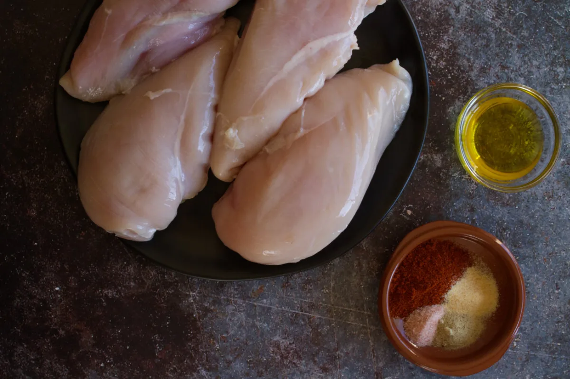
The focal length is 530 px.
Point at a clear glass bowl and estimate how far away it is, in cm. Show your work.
Location: (545, 125)
Edges: (498, 84), (525, 189)
Apparent size = sqrt((525 - 498)**2 + (189 - 84)**2) = 108 px
Physical size ~ 7.3 cm
Distance from the camera = focal length * physical size / apparent size = 530 * 7.3 / 108 = 35.8 cm
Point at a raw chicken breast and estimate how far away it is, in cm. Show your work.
Location: (154, 143)
Edges: (103, 227), (233, 19)
Apparent size = sqrt((233 - 103)**2 + (227 - 19)**2) = 245 px
Physical size ~ 14.8 cm
Distance from the camera = focal length * physical size / apparent size = 530 * 14.8 / 245 = 32.0 cm
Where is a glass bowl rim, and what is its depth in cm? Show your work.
Location: (499, 184)
Edges: (508, 82), (508, 191)
Apparent size = 191 - 82 = 109 px
Physical size ~ 7.4 cm
Distance from the camera = focal length * physical size / apparent size = 530 * 7.4 / 109 = 36.0 cm
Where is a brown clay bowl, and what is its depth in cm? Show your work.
Location: (495, 325)
Edges: (456, 375), (467, 225)
Apparent size = sqrt((467 - 456)**2 + (375 - 225)**2) = 150 px
Physical size ~ 10.3 cm
Distance from the camera = focal length * physical size / apparent size = 530 * 10.3 / 150 = 36.4 cm
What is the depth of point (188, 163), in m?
0.32
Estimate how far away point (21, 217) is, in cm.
38.2
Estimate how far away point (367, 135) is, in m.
0.32
